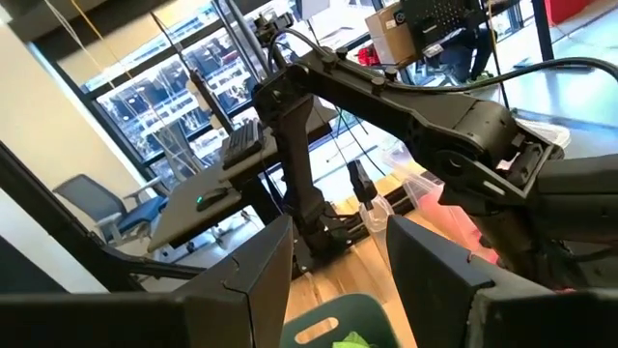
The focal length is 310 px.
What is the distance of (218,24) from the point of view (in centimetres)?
317.9

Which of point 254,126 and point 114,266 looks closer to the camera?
point 114,266

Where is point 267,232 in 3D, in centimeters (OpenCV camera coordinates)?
(-1.3, 1.7, 8.9)

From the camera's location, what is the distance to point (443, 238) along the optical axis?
0.085 metres

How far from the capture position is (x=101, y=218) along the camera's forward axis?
2.871 metres

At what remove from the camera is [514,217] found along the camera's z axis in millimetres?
272

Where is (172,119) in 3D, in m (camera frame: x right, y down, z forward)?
(-1.524, -0.579, 3.328)

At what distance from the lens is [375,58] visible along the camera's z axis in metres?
2.525

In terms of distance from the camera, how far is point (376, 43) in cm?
232.7

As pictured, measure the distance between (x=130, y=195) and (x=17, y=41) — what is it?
5.288 feet

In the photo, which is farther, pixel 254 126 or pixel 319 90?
pixel 254 126

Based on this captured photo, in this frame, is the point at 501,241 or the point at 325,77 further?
the point at 325,77

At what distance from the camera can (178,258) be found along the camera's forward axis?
301.8 cm

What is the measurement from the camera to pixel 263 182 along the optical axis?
1051 mm

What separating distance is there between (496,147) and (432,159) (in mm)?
54

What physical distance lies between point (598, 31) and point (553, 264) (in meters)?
3.704

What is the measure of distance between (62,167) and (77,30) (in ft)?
4.277
